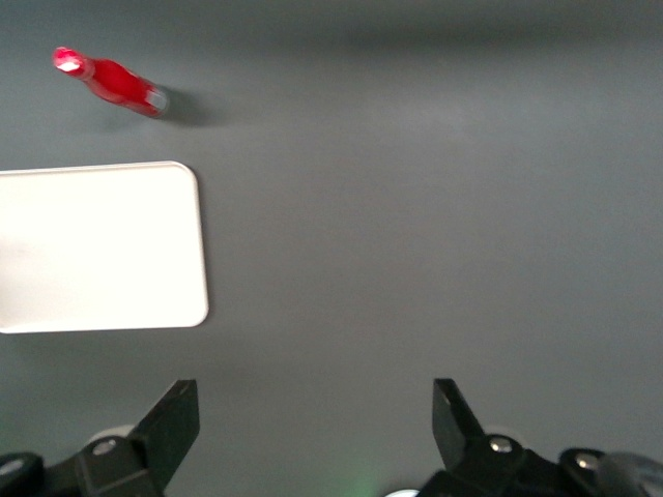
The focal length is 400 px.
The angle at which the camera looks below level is 83°.
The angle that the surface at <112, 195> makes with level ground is 0°.
